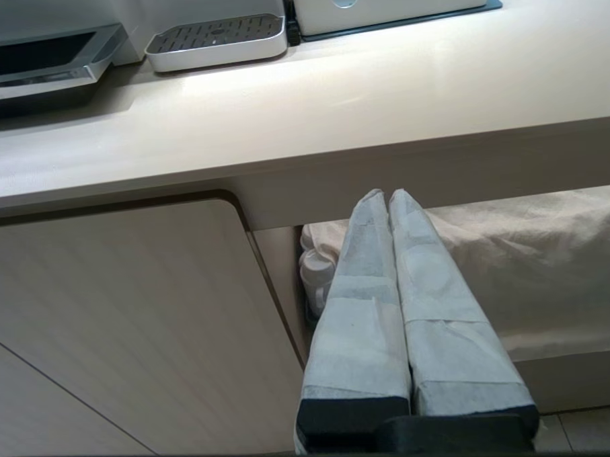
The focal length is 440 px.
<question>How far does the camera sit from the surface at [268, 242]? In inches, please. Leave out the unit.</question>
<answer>23.5</answer>
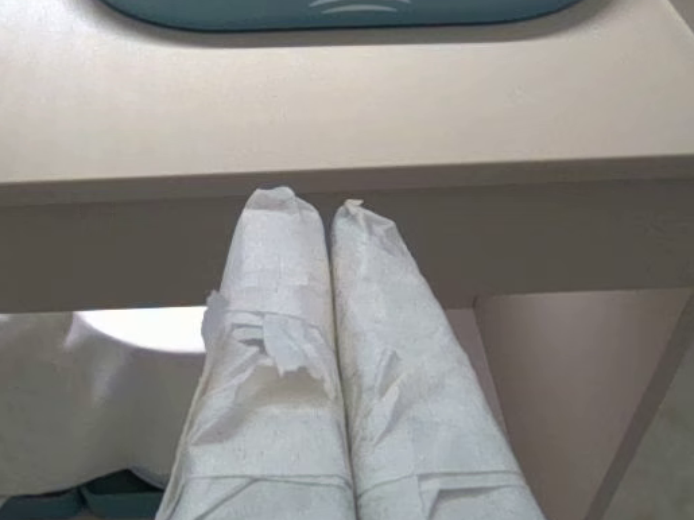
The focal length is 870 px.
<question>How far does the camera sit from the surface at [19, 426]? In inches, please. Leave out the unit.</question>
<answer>27.3</answer>
